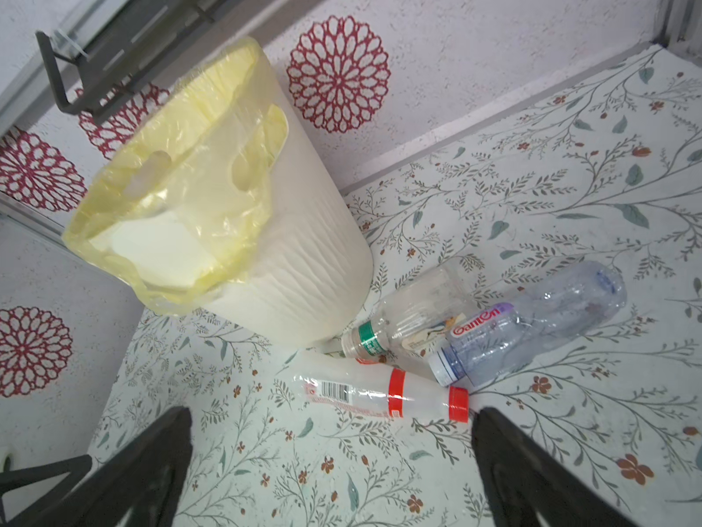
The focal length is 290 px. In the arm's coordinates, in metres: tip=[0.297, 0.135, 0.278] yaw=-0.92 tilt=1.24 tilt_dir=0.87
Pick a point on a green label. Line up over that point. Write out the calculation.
Green label: pixel (370, 344)
Where the gripper would land: (487, 486)
Error right in the picture ≈ -0.083 m
Error up in the picture ≈ 0.132 m
Picture right, in the arm's axes = (cos(yaw), sin(yaw)) = (cos(-0.92), sin(-0.92)) = (0.606, -0.796)
Picture up, in the arm's axes = (-sin(yaw), cos(yaw)) = (0.796, 0.606)
Move = error right * picture right + error up * picture up = -0.083 * (0.606, -0.796) + 0.132 * (0.796, 0.606) = (0.055, 0.146) m
Goal = tip + move = (0.297, 0.135) + (0.055, 0.146) = (0.352, 0.281) m
Distance to move = sqrt(0.055^2 + 0.146^2) = 0.156 m
Lined up already (within 0.02 m)? 0.156 >= 0.02, so no
